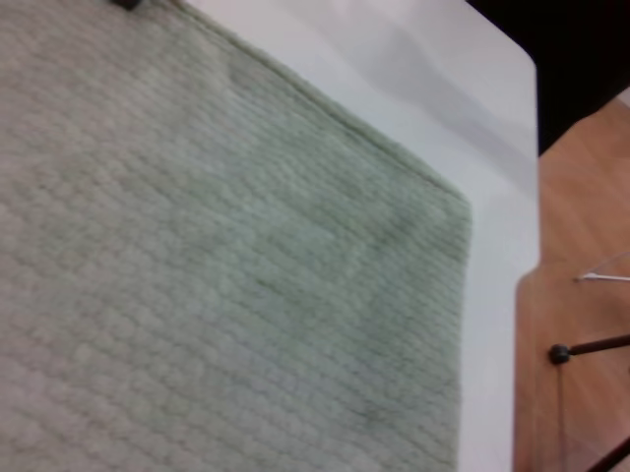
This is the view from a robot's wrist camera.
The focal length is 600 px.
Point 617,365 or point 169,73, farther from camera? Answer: Point 617,365
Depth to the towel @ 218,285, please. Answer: 10.9 inches
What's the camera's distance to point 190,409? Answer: 9.3 inches
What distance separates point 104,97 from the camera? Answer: 12.0 inches
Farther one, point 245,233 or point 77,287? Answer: Point 245,233
